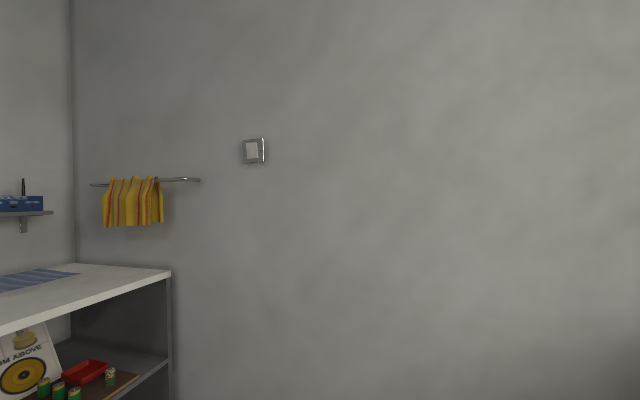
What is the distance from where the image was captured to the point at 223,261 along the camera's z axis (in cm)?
90.5

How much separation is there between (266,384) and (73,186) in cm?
127.4

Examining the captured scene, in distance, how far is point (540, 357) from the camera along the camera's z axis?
62.2 centimetres

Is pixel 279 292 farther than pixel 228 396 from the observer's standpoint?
No

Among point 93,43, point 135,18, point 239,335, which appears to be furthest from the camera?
point 93,43

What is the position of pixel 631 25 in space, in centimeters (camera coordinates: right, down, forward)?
(74.5, -41.7, 56.8)

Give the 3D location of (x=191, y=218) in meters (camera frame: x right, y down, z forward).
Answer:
(-0.513, 0.074, 0.947)

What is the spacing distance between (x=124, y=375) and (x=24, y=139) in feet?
3.439

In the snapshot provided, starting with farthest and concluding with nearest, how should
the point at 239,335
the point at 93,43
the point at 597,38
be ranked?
the point at 93,43 → the point at 239,335 → the point at 597,38

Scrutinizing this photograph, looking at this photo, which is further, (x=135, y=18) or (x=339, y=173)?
(x=135, y=18)

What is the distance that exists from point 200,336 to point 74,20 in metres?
1.585

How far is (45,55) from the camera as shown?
1.068m

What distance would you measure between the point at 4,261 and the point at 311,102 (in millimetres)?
1356

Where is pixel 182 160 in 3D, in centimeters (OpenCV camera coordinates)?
(-55.5, -15.9, 95.9)

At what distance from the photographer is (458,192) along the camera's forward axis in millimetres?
675

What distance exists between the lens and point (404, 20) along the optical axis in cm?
71.4

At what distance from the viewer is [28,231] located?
100.5 cm

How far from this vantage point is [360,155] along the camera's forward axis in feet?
2.473

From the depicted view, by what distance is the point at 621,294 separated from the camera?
0.576 metres

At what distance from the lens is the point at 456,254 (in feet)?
2.222

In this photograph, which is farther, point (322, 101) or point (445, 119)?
point (322, 101)

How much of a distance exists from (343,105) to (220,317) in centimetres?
89.5

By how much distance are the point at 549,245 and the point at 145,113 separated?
148.1 cm
